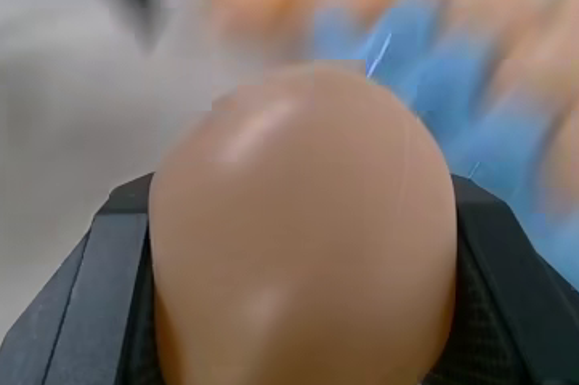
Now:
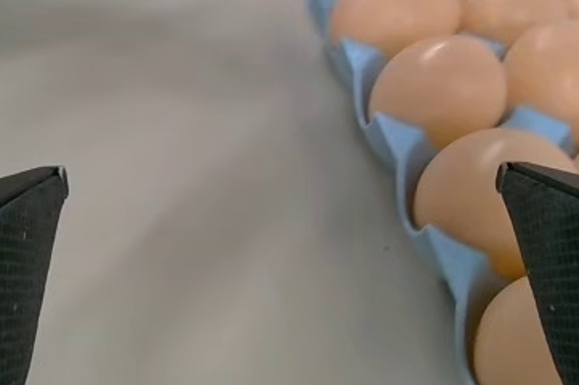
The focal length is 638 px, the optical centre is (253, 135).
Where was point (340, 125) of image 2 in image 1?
hidden
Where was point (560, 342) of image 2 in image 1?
on the gripper
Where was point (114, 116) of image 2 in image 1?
hidden
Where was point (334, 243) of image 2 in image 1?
hidden
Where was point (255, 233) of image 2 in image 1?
hidden
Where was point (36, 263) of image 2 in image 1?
on the gripper
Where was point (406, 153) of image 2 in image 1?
hidden
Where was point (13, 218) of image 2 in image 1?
on the gripper
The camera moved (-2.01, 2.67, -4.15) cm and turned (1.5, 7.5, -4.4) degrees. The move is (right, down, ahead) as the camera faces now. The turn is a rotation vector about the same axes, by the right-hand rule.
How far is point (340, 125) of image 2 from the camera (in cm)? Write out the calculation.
Same point in image 1: hidden, so can't triangulate
Estimated depth ≈ 25.8 cm
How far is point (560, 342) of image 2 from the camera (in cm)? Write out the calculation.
Same point in image 1: it moves with the camera, so can't triangulate
Estimated depth ≈ 8.5 cm
